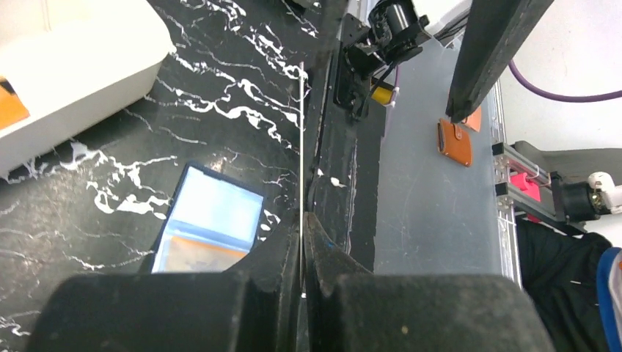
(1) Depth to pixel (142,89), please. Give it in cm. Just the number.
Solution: 31.9
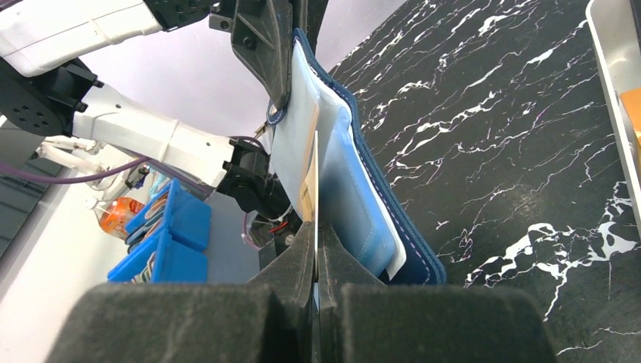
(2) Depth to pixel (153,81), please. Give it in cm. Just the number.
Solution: 70.3
